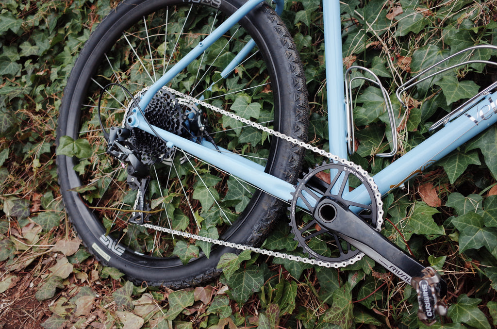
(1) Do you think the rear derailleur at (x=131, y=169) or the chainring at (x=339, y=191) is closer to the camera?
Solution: the chainring
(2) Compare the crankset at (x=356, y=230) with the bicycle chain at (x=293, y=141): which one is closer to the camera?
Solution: the crankset
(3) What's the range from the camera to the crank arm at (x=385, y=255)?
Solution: approx. 22.7 inches
